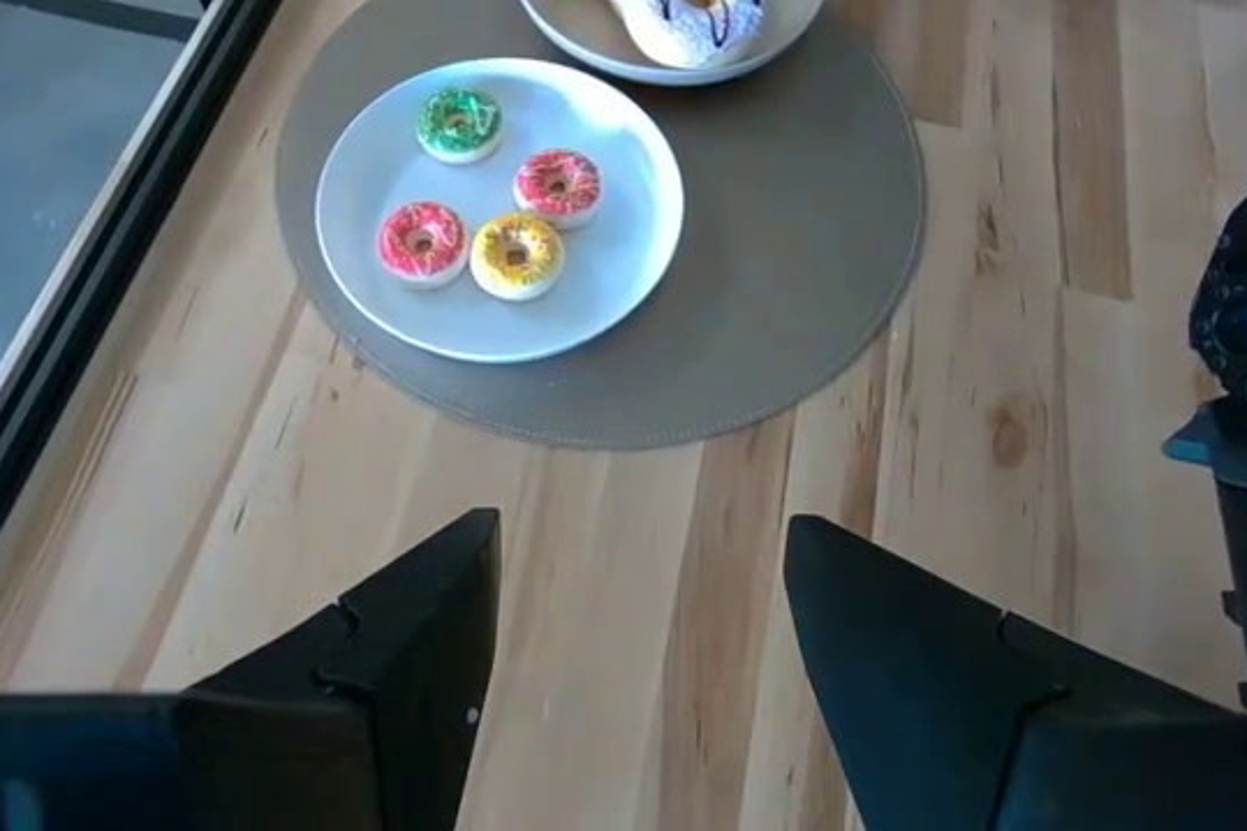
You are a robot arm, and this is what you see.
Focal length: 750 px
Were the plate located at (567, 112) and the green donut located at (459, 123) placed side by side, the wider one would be the plate.
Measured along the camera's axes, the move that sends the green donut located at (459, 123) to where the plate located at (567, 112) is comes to 2.5 inches right, 0.5 inches up and 0.6 inches forward.
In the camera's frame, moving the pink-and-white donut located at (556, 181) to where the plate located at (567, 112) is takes 0.2 inches right, 2.0 inches up and 1.1 inches forward.
